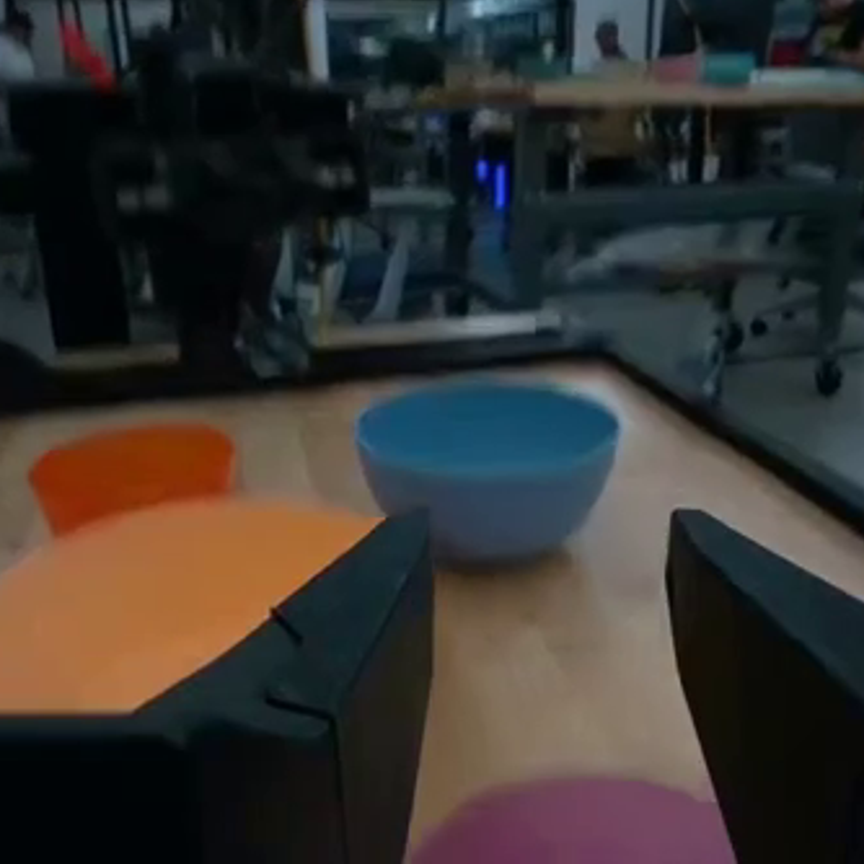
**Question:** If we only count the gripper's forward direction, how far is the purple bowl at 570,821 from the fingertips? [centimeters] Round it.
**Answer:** approx. 13 centimeters

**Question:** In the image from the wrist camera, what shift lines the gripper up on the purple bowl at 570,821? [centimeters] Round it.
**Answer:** right by 3 centimeters, then down by 19 centimeters

